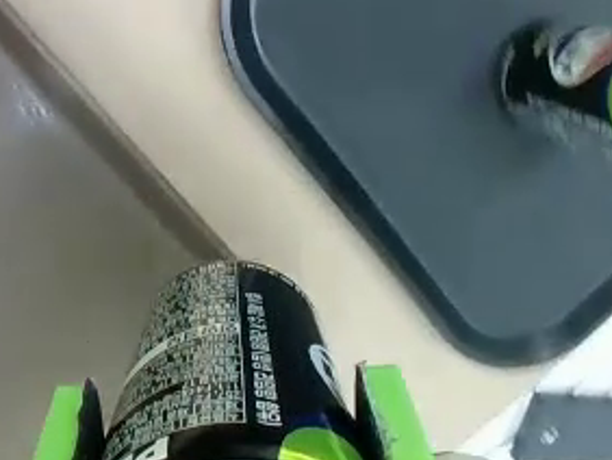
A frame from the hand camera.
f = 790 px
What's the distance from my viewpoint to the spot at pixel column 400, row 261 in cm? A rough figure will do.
37

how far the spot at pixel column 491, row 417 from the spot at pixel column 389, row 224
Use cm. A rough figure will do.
13

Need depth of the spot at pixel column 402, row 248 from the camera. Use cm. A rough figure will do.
37

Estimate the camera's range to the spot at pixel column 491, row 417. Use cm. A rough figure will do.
42

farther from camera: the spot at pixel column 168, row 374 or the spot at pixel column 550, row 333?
spot at pixel column 550, row 333

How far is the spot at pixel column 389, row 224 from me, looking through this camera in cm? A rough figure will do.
37

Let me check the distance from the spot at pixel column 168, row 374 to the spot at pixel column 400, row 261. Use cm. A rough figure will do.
24

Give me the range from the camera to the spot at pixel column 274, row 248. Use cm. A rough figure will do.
36

